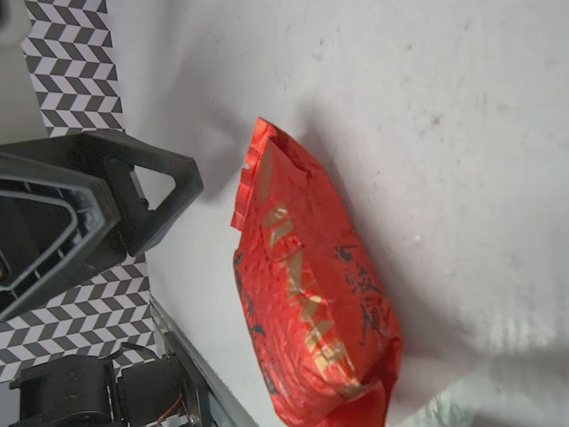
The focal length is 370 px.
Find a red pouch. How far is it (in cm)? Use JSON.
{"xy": [322, 322], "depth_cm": 8.7}
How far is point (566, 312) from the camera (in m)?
0.065
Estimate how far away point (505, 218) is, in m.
0.071
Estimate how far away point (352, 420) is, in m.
0.093
